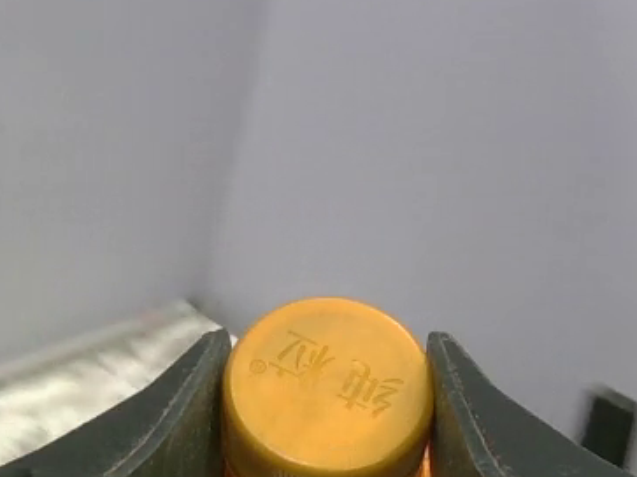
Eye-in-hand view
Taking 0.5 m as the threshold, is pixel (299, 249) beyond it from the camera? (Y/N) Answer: Y
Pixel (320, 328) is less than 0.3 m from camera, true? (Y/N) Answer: Y
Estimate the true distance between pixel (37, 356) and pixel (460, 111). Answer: 0.575 m
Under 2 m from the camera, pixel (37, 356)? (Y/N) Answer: Y
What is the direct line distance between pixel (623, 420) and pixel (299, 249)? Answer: 0.712 m
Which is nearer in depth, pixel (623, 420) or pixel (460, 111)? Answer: pixel (623, 420)
